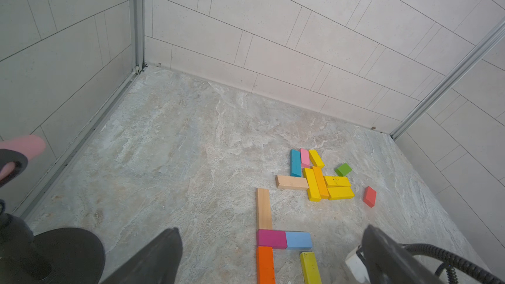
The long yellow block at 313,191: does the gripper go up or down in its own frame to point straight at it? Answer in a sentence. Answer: To aim directly at the long yellow block at 313,191, the end effector must shift, in its own frame, down.
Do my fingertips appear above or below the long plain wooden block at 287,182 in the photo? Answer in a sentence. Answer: The fingertips appear below the long plain wooden block at 287,182 in the photo.
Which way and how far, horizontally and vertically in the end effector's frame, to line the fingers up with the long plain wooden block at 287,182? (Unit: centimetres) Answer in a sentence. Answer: The sideways and vertical offset from the gripper's axis to the long plain wooden block at 287,182 is 3.7 centimetres to the right and 25.4 centimetres down.
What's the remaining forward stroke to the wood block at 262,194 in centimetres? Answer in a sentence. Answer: The approach depth from the fingertips to the wood block at 262,194 is about 26.1 centimetres.
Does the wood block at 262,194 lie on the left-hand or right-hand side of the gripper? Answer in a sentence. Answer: Relative to my fingers, the wood block at 262,194 is on my left.
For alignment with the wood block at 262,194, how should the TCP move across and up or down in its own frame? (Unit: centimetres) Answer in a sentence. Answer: The in-plane displacement from the gripper axis to the wood block at 262,194 amounts to 2.4 centimetres to the left and 24.1 centimetres down.
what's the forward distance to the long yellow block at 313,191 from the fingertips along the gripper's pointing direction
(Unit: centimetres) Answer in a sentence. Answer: To be level with the long yellow block at 313,191, the gripper must still advance 31.3 centimetres.
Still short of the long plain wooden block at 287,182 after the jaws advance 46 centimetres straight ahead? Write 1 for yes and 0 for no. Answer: 0
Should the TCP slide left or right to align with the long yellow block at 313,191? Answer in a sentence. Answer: To line up with the long yellow block at 313,191, the gripper must shift right.
